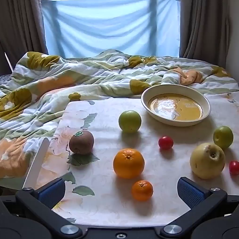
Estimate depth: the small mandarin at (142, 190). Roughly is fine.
28 cm
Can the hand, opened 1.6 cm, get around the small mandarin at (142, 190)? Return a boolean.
false
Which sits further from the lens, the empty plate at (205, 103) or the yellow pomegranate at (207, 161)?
the empty plate
